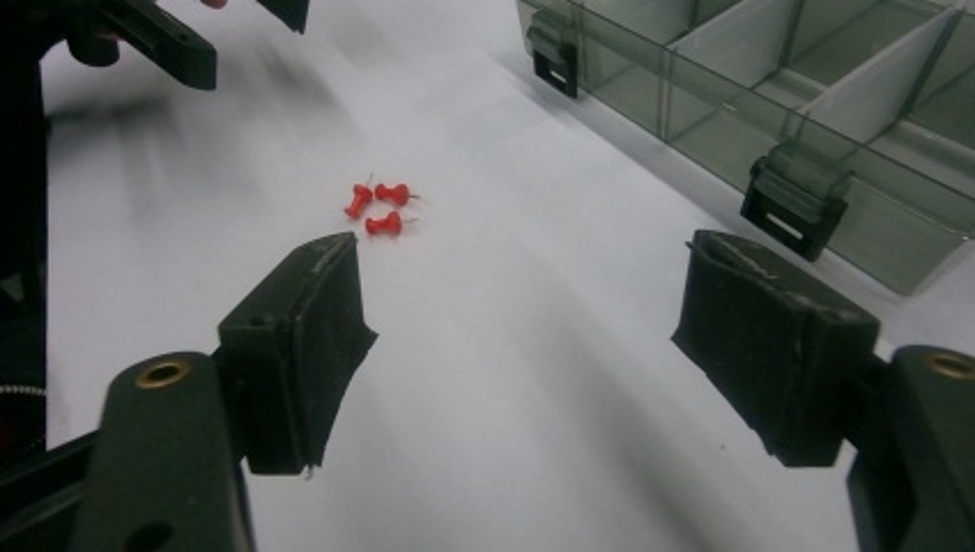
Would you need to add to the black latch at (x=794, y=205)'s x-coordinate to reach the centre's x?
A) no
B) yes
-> A) no
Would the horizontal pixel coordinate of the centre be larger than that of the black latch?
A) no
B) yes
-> A) no
